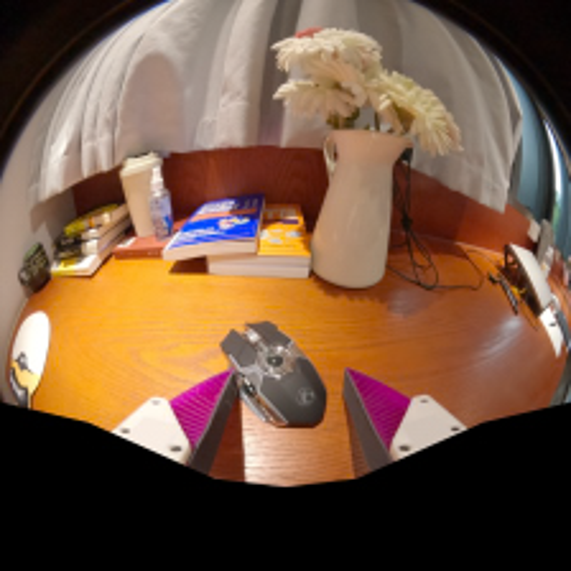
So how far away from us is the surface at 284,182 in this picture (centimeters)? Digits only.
44.3
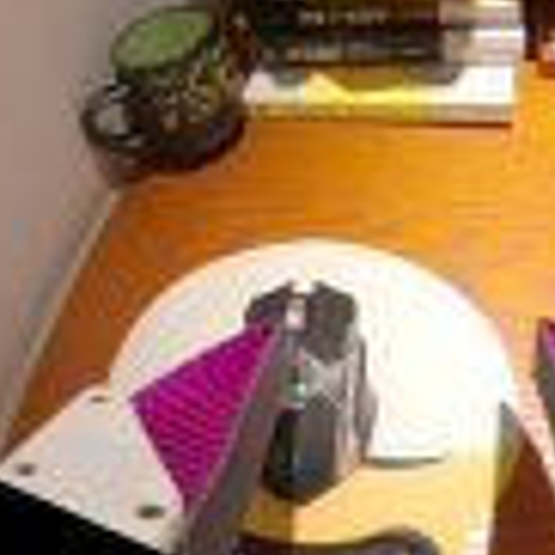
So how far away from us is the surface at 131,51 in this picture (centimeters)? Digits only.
35.3
